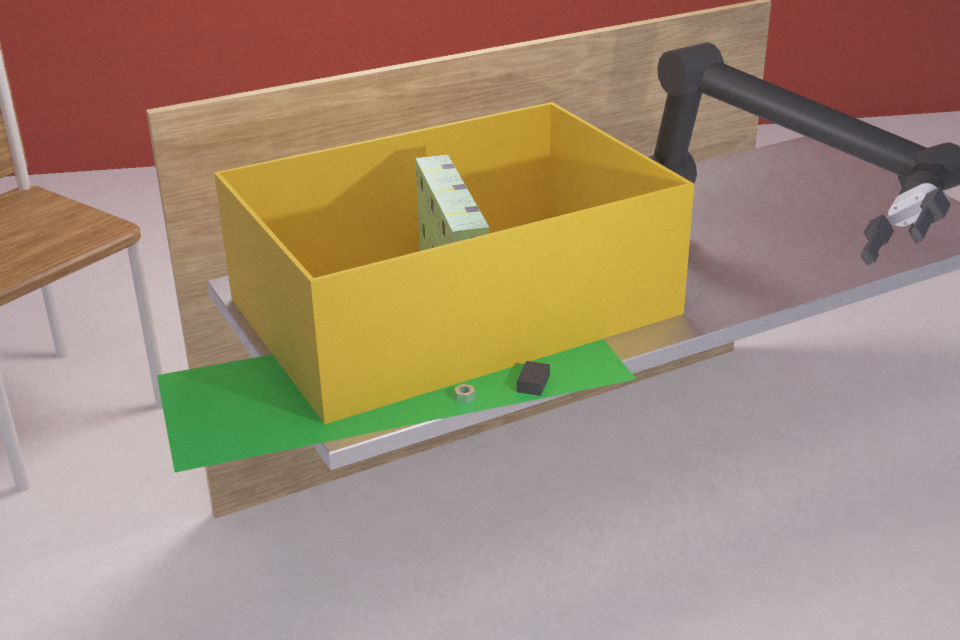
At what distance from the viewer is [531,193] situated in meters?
2.115

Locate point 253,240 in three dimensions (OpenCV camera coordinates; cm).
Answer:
(-32.4, -11.4, 171.0)

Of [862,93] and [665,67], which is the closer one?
[665,67]

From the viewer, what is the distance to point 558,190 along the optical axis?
2.103m

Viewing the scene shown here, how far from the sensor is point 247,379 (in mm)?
1720

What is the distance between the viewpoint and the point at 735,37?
99.84 inches

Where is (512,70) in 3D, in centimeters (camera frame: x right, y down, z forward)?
(6.3, -48.2, 231.0)

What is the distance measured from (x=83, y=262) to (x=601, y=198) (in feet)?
3.739

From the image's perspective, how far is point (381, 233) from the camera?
200.1cm

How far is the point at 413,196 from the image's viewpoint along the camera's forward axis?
1999 mm

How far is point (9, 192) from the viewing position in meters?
2.754

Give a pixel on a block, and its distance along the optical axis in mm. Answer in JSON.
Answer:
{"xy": [533, 378], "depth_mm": 1676}

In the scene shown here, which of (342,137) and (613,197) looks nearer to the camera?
(613,197)

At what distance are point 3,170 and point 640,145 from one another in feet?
4.708

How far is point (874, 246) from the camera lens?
65.76 inches

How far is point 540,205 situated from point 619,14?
208.4 centimetres

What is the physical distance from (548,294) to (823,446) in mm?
1175

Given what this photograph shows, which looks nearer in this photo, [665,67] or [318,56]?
[665,67]
